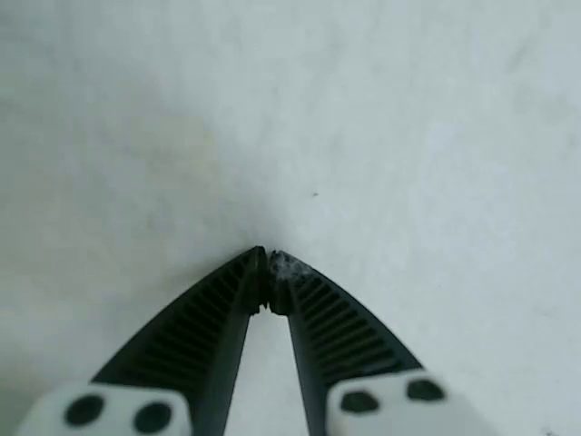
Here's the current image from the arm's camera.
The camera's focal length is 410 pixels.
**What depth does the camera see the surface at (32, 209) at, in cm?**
It's roughly 11.9 centimetres from the lens.

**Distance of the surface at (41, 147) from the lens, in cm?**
Estimated at 11.5 centimetres.

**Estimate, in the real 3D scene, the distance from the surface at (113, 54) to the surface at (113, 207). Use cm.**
It's about 4.4 centimetres.

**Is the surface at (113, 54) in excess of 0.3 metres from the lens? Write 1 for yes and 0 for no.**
0

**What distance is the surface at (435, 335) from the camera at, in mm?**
Roughly 169 millimetres from the viewpoint.

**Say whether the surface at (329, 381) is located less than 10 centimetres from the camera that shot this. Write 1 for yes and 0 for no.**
1

